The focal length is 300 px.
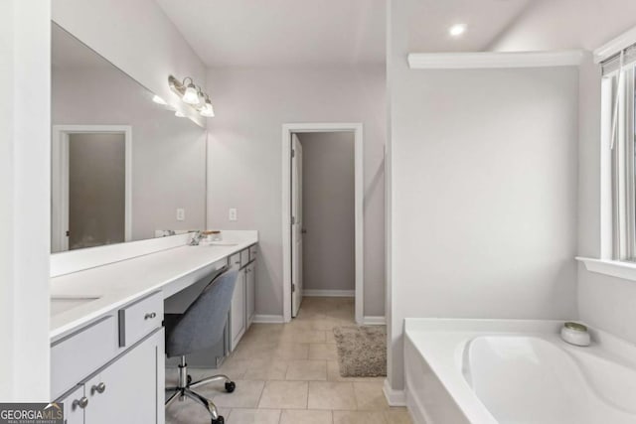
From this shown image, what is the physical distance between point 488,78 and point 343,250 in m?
2.92

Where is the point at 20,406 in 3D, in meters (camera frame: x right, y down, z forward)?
(-0.55, 0.36, 0.55)

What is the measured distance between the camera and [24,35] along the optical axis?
0.55m

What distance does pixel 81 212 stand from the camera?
1.57 meters

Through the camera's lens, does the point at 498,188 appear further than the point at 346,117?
No

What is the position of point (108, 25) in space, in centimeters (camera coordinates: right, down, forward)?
(-122, -109, 175)

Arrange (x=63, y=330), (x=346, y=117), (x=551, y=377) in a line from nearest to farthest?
(x=63, y=330), (x=551, y=377), (x=346, y=117)

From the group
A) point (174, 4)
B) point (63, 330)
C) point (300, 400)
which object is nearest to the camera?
point (63, 330)

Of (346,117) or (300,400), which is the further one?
(346,117)

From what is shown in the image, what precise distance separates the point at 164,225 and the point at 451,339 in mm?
2159

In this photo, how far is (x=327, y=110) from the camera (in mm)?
3121

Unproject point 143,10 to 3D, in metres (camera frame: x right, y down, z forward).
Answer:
(-1.22, -1.41, 2.10)

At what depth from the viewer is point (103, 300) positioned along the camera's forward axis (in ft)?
3.39

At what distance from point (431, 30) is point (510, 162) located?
151 centimetres

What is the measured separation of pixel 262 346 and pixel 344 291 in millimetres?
1865

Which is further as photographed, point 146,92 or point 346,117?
point 346,117

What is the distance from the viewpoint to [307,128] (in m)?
3.12

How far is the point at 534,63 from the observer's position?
173cm

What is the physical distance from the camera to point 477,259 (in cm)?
177

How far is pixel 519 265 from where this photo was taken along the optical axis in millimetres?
1761

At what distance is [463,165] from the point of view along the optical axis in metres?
1.77

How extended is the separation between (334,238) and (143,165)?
2.72 metres

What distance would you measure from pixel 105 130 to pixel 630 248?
2897 millimetres
